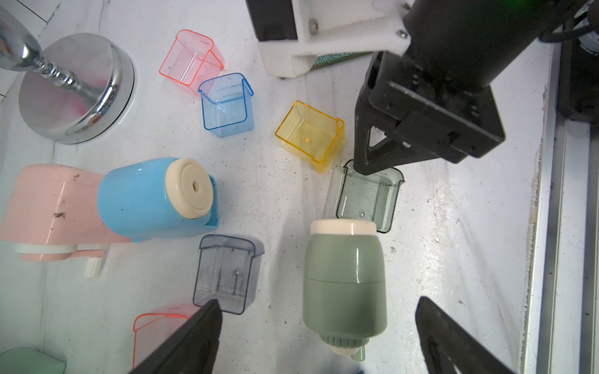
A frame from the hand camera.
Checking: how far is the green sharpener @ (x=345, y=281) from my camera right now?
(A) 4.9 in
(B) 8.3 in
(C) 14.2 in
A
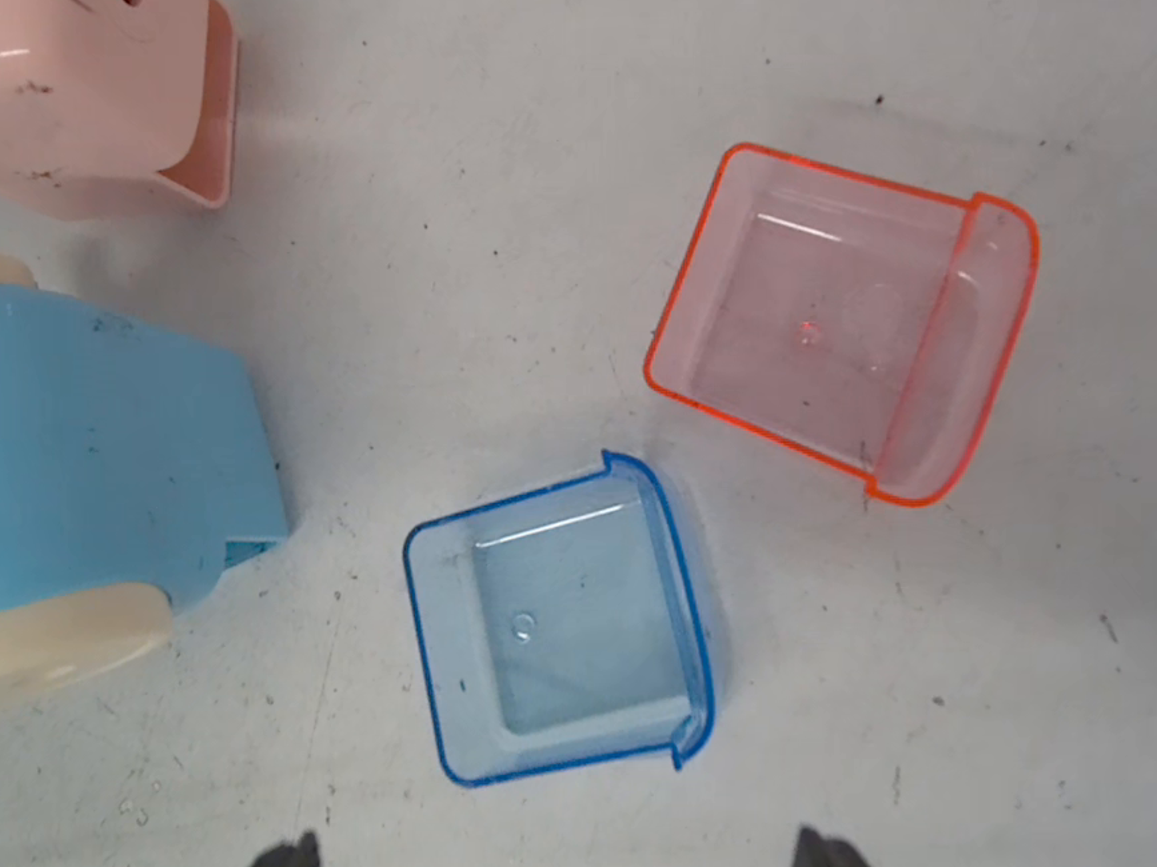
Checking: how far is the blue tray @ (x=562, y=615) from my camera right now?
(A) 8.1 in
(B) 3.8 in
A
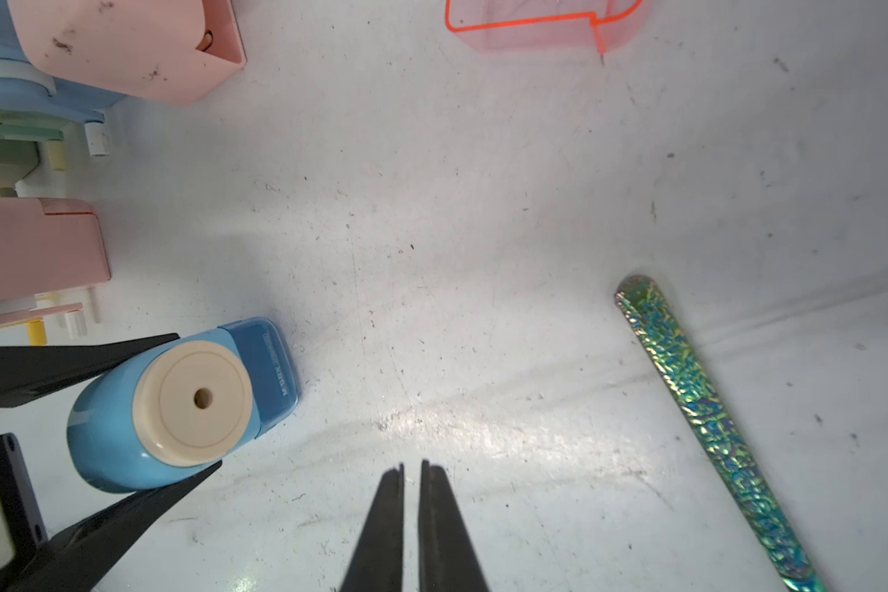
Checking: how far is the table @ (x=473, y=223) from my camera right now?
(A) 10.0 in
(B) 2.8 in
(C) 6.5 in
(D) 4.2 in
C
